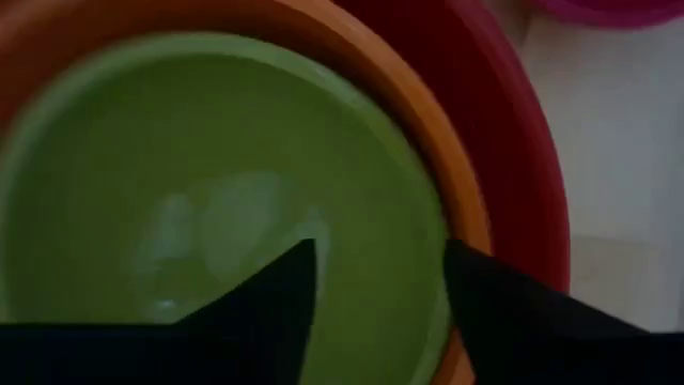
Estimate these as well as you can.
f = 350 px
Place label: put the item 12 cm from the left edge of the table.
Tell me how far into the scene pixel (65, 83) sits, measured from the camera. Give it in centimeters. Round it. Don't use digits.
thirteen centimetres
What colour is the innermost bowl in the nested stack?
The innermost bowl is green.
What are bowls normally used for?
Holding food
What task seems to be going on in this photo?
Stacking or nesting bowls
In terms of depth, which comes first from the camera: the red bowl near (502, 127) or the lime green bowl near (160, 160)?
the red bowl
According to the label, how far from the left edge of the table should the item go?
12 cm
